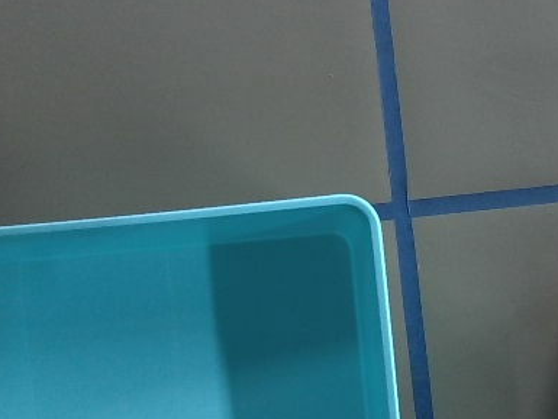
dist the surface at (402, 353) to the surface at (490, 186) in meters? Answer in JSON.
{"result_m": 0.105}

Depth estimate for the surface at (490, 186), please. Give it in meters. Answer in JSON.
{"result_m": 0.368}

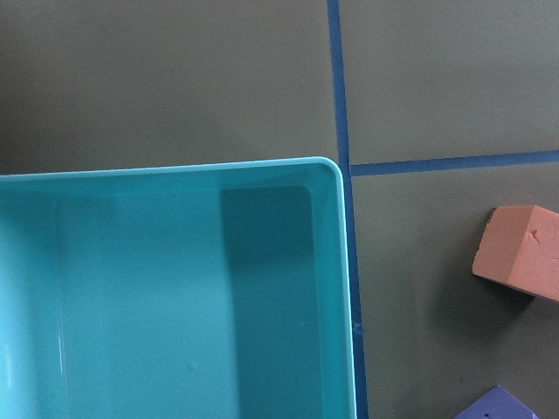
dist the surface at (476, 326) to the surface at (100, 72) in meters? Answer in JSON.
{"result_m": 0.392}

Depth estimate for the surface at (103, 253), please. Give it in meters. Answer in JSON.
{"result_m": 0.347}

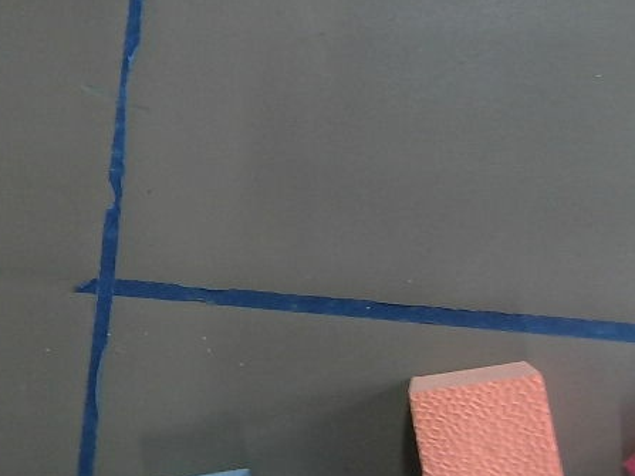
dist the surface at (54, 242) to the surface at (365, 176) in meters? Answer in JSON.
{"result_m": 0.188}

Depth estimate for the surface at (202, 162), please. Give it in meters. Answer in JSON.
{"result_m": 0.383}

